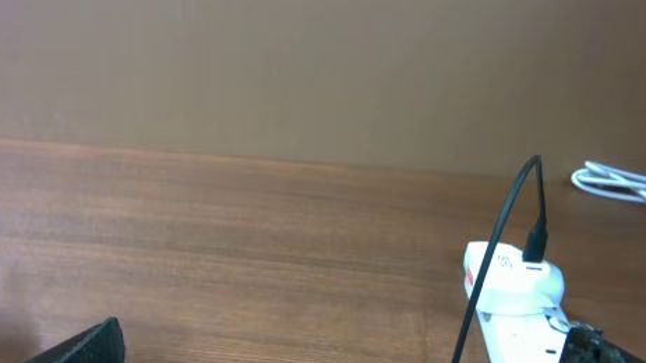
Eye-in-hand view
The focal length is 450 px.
If you measured straight from the point at 621,337 to the point at 388,334 with a ruler, what would you get, in centimetres? Leave out the unit.
19.4

If you measured straight from the point at 632,359 to the point at 263,6 with a ruler, what would you get, in centimetres? Leave out the unit.
56.2

If you measured straight from the point at 95,168 to the point at 45,81 with a ruler, what would you get, in centimetres? Leave out the unit.
14.8

The point at 95,168 or the point at 632,359, farther from camera?
point at 95,168

Say the depth of the point at 45,81. (Unit: centimetres) Leave out the unit.
62.7

Which one is deeper in the image, the point at 263,6 or the point at 621,337?
point at 263,6

Is the point at 388,334 nearer to the point the photo was taken from than the point at 629,225?
Yes

